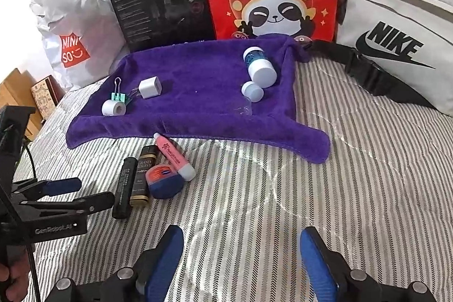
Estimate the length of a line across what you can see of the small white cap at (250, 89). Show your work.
True size ≈ 3.0 cm
Edge pixels: (244, 84), (261, 99)
Apparent size = √((261 - 244)² + (99 - 84)²) = 23 px
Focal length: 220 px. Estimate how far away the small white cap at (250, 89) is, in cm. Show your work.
Distance = focal length × true size / apparent size = 220 × 3.0 / 23 = 28.7 cm
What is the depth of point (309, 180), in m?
0.221
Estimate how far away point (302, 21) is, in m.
0.325
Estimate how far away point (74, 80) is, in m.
0.403
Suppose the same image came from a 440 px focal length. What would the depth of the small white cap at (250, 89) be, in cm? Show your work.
Distance = focal length × true size / apparent size = 440 × 3.0 / 23 = 57.4 cm
